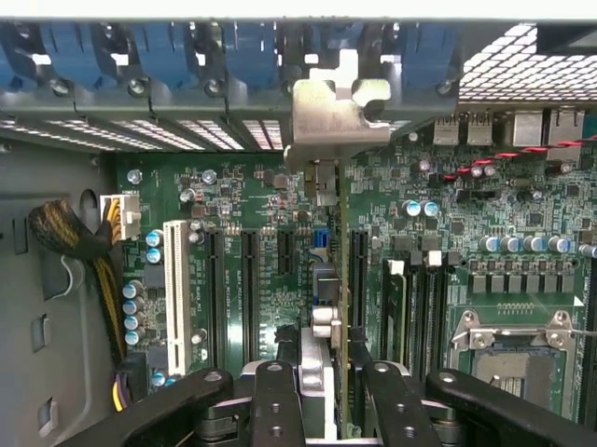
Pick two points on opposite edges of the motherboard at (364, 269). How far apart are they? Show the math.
Physical size ≈ 27.3 cm
Opposite edges: (123, 255), (590, 284)
Size in the image = √((590 - 123)² + (284 - 255)²) = 468 px
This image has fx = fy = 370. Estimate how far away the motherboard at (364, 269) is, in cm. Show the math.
Depth = focal length · physical size / size in the image = 370 · 27.3 / 468 = 21.6 cm
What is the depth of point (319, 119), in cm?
9.4
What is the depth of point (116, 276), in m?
0.200
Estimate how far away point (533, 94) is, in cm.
15.8
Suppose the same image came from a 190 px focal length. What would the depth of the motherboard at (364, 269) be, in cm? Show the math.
Depth = focal length · physical size / size in the image = 190 · 27.3 / 468 = 11.1 cm
